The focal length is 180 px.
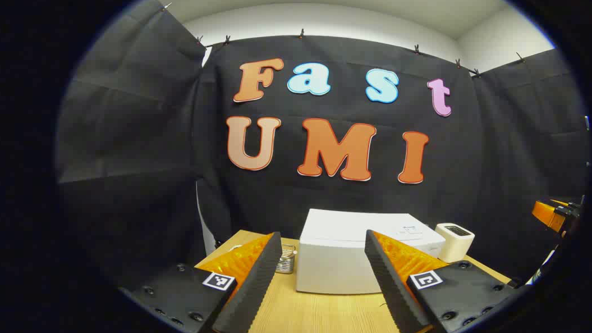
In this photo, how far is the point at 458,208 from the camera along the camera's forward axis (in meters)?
0.752

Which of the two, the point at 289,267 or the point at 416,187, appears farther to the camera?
the point at 416,187

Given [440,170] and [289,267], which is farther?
[440,170]

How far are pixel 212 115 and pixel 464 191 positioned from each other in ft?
5.508

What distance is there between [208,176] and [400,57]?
1.478 meters

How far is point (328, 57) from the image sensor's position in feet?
2.782

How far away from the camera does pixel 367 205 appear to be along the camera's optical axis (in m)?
0.843

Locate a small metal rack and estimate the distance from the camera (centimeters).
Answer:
[286,260], 58.3 centimeters

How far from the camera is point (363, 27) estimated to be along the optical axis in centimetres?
82.8

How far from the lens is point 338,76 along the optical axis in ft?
2.781

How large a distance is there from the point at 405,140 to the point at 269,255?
92.9 cm

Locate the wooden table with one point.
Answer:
(320,323)

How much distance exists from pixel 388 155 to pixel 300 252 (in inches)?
27.19

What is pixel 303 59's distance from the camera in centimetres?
88.2

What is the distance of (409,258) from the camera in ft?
0.263

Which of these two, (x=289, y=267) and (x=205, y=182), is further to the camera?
(x=205, y=182)

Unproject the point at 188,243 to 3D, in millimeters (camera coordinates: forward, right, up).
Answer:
(906, -706, -562)

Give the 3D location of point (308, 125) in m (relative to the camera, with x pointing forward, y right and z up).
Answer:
(0.860, 0.058, 0.229)

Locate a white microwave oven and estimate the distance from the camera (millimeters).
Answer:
(348, 255), 376 millimeters

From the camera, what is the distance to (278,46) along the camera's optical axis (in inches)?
35.24
